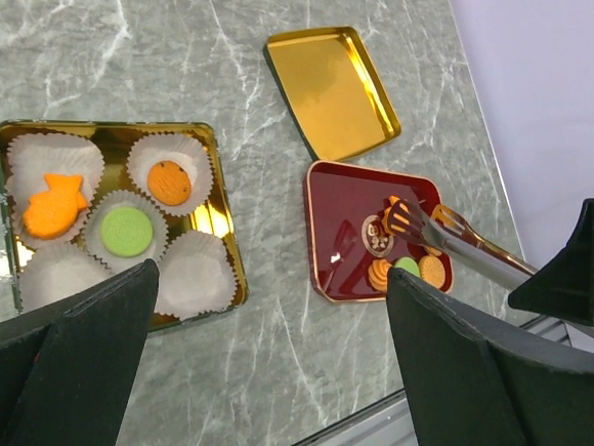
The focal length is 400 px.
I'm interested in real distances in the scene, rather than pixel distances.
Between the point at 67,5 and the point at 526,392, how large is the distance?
1.513ft

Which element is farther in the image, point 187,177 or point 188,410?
point 187,177

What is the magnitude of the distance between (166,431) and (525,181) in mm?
744

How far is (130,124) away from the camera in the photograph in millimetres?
335

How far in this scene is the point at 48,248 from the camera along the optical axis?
30.0 centimetres

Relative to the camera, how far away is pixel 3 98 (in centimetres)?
32.4

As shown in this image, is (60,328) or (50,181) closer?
(60,328)

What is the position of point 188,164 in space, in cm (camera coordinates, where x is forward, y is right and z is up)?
(38.7, -10.5, 5.7)

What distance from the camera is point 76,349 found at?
9.1cm

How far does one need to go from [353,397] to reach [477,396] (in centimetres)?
40.7

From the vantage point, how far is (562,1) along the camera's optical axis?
68.8 cm

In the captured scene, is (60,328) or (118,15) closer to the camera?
(60,328)

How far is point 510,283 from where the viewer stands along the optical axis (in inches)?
15.93

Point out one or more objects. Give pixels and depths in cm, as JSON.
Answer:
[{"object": "tin", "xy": [208, 218], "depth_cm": 37.5}]

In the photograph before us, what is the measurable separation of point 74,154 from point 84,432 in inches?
11.41

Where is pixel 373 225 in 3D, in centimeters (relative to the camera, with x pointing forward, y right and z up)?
(52.5, 9.9, -0.3)

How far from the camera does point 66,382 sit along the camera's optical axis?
0.285 ft

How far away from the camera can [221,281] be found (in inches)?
14.85
